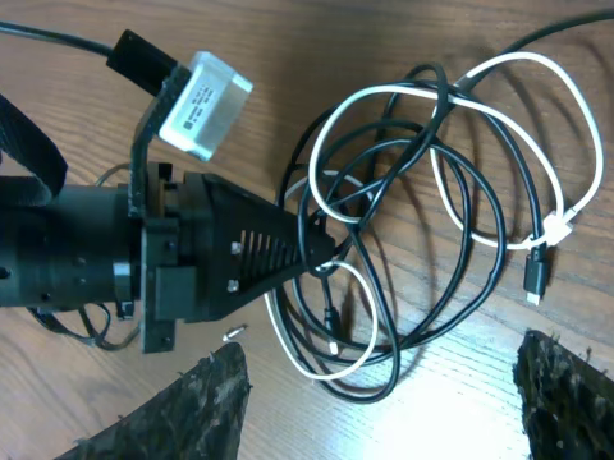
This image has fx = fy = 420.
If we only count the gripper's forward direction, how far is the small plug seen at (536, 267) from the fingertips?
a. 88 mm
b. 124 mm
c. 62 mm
b. 124 mm
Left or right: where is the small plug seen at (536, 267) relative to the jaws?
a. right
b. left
a. right
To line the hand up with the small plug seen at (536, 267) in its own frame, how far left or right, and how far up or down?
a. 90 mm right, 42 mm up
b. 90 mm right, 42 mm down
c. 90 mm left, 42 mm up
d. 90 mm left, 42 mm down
b. 90 mm right, 42 mm down
